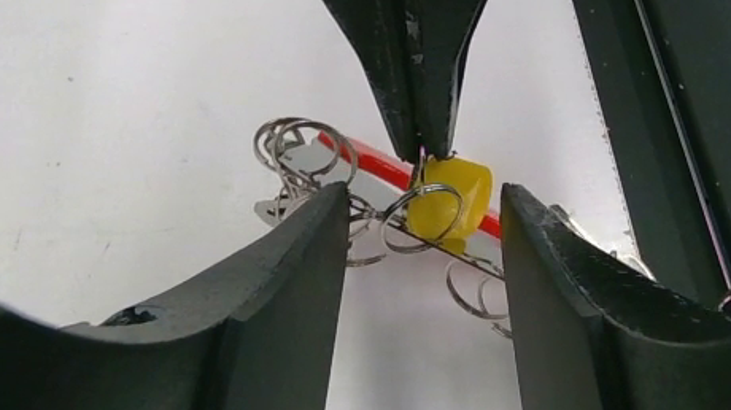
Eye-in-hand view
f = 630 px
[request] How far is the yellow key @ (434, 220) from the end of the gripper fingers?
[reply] About 1.1 cm
